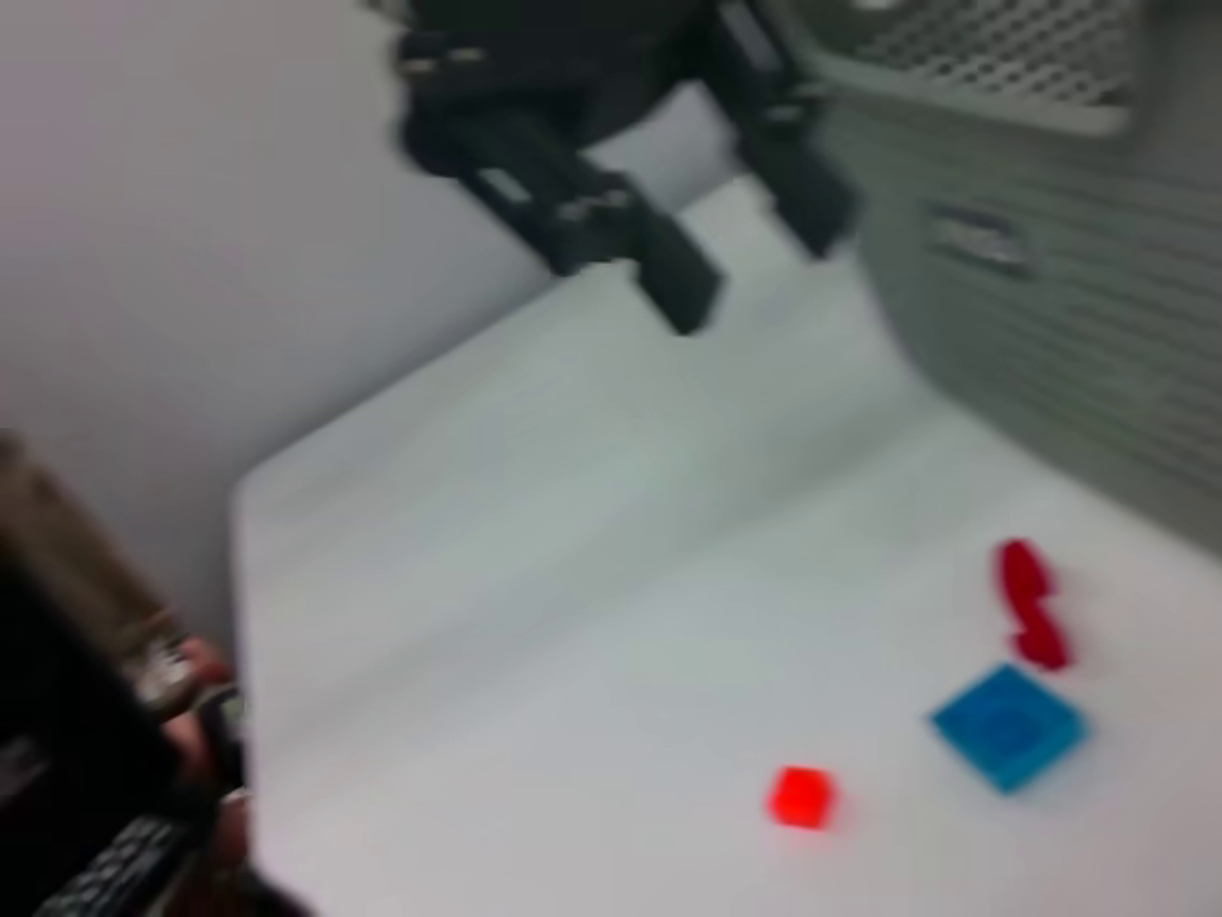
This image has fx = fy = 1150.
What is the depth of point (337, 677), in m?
0.546
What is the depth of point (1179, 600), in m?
0.358
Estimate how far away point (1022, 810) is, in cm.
32.7
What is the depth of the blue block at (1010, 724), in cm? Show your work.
Actual span ≈ 3.2 cm
Edges: (972, 686), (1049, 763)
Span in pixels = √((1049 − 972)² + (763 − 686)²) = 109 px
Distance from the camera = focal length × actual span / span in pixels = 1150 × 3.2 / 109 = 33.8 cm
